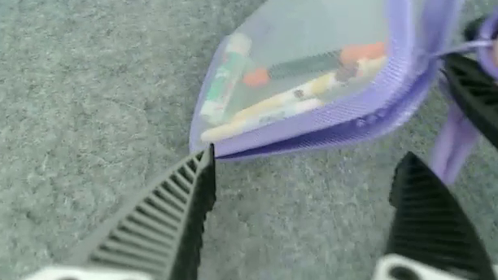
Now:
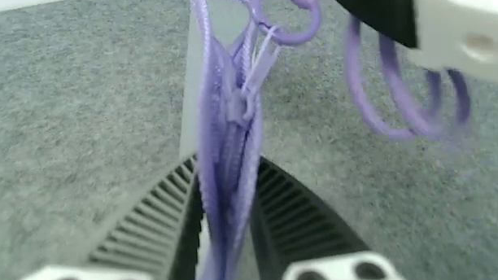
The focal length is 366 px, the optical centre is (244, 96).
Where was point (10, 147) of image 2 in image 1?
[65, 35]
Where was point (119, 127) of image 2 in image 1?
[164, 20]
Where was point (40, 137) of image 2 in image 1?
[91, 27]
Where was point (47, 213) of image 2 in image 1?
[104, 99]
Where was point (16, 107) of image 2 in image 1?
out of view
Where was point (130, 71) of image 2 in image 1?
out of view
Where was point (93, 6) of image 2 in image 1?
out of view
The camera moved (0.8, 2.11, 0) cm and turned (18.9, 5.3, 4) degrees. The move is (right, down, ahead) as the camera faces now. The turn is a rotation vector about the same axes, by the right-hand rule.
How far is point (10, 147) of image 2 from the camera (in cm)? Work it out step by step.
Same point in image 1: (65, 35)
Lens distortion: small
Corrected for the turn = (65, 35) rotated by (-18.9, -5.3, -4) degrees = (20, 172)
Parallax in y = 172 − 147 = 25 px
Pixels from centre = 172 − 96 = 76 px
Depth = (focal length × move down − pixels from centre × move ahead) ÷ parallax = (366 × 2.11 − 76 × 0) ÷ 25 = (772.26 − 0) ÷ 25 = 772.26 ÷ 25 = 30.9 cm
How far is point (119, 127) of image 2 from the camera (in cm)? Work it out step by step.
Same point in image 1: (164, 20)
Lens distortion: small
Corrected for the turn = (164, 20) rotated by (-18.9, -5.3, -4) degrees = (128, 149)
Parallax in y = 149 − 127 = 22 px
Pixels from centre = 149 − 96 = 53 px
Depth = (focal length × move down − pixels from centre × move ahead) ÷ parallax = (366 × 2.11 − 53 × 0) ÷ 22 = (772.26 − 0) ÷ 22 = 772.26 ÷ 22 = 35.1 cm
